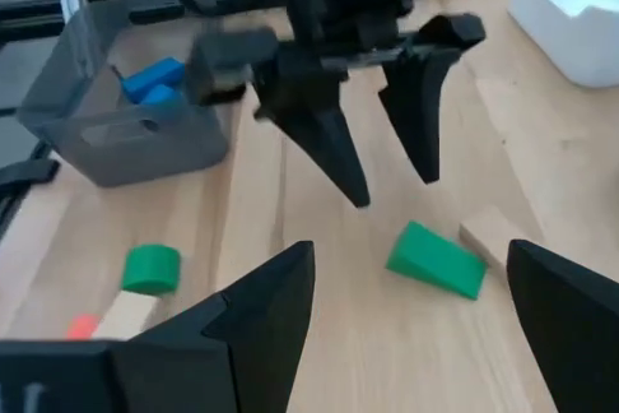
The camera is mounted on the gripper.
Operator: Would the green block at (428, 259) need a longer hook than the blue block at (166, 73) to pull it in to the camera?
Robot: no
Operator: If the green block at (428, 259) tows the blue block at (166, 73) behind it, which way is the pair heading in the image, left or right?
Robot: right
Operator: If you flipped this picture across its horizontal axis, on which side of the green block at (428, 259) would the blue block at (166, 73) be: right or left?
Robot: left
Operator: Would cropping away the right half of this picture keep the grey bin at (129, 143) in view?
Robot: yes
